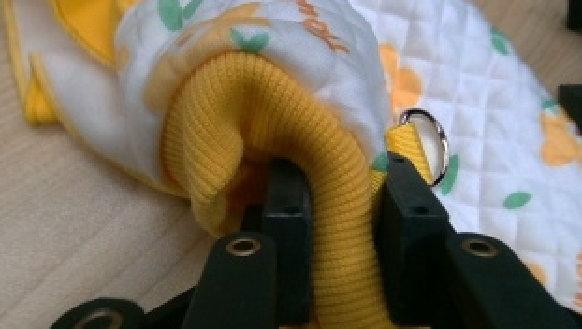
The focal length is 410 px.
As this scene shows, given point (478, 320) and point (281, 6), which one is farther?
point (281, 6)

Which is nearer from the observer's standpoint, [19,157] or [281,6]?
[281,6]

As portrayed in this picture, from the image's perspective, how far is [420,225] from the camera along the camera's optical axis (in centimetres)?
7.3

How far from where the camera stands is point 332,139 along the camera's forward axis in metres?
0.081

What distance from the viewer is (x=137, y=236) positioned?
0.376ft

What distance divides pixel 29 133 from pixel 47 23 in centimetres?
3.2

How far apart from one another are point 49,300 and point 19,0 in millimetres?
83

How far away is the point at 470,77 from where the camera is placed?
12.0 cm

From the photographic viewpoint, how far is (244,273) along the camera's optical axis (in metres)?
0.063

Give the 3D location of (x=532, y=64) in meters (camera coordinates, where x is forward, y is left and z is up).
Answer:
(0.184, -0.112, 0.046)

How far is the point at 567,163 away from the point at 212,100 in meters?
0.096

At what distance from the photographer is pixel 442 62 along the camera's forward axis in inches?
4.74

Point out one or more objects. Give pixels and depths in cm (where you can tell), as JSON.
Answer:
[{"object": "quilted white garment", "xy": [481, 96], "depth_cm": 11.8}, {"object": "small metal ring", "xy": [425, 143]}]

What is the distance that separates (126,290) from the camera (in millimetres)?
108

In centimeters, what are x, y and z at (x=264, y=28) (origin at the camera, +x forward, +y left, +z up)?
(7.8, 0.5, 2.6)

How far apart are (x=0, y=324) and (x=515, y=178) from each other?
13.4 centimetres

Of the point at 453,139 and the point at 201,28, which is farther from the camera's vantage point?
the point at 453,139

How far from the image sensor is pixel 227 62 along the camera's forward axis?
7.7 cm
